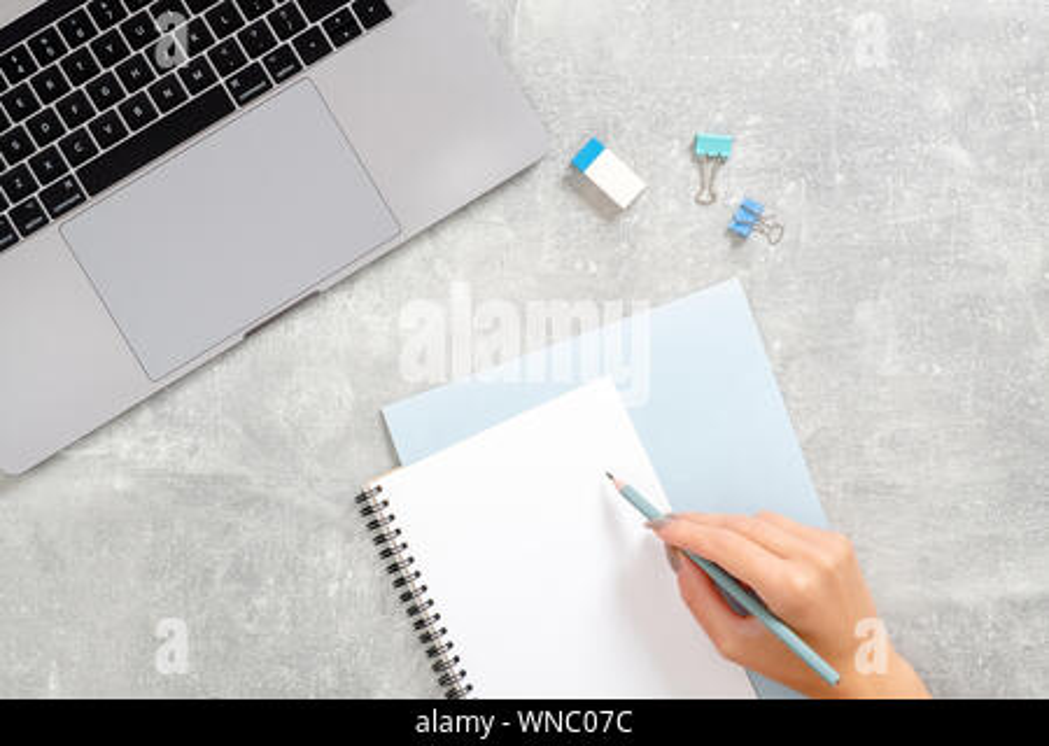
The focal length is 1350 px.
**Question:** I want to know how far the light blue notebook located at (667, 404) is from the camera. Use centimeters.
**Answer:** around 75.6 cm

**Question:** how far between the white eraser located at (609, 173) and the spiral notebook located at (541, 562)
Use centimeters.
**Answer:** around 22.0 cm

**Question:** Quick one: depth of the laptop key located at (157, 141) in centimeters?
**Answer:** around 71.1 cm

**Question:** i need the depth for the spot at pixel (1045, 441)
Use centimeters.
**Answer:** around 75.8 cm

**Question:** I'd like the distance from the camera to the blue pencil. Use centimeters.
**Answer:** around 69.1 cm

**Question:** how far apart the blue pencil located at (740, 595) and the laptop key located at (157, 141)
Use centimeters.
**Answer:** around 38.6 cm

**Question:** please estimate depth for the spiral binding wire
Use centimeters.
**Answer:** around 75.3 cm

